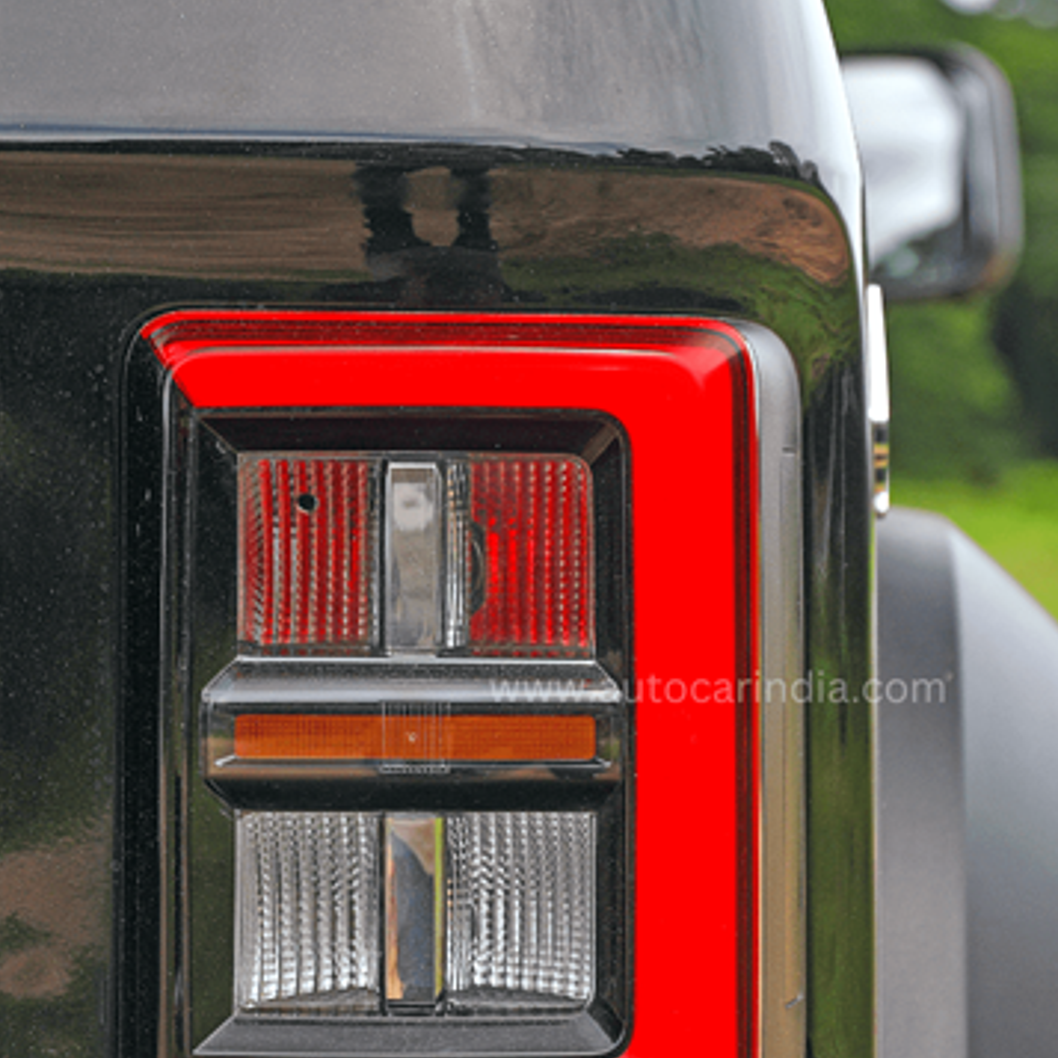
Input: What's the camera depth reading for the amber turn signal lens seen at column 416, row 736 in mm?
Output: approximately 823 millimetres
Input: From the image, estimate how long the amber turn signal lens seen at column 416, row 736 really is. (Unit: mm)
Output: approximately 116 millimetres
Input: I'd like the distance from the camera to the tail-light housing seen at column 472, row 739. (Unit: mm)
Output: approximately 824 millimetres
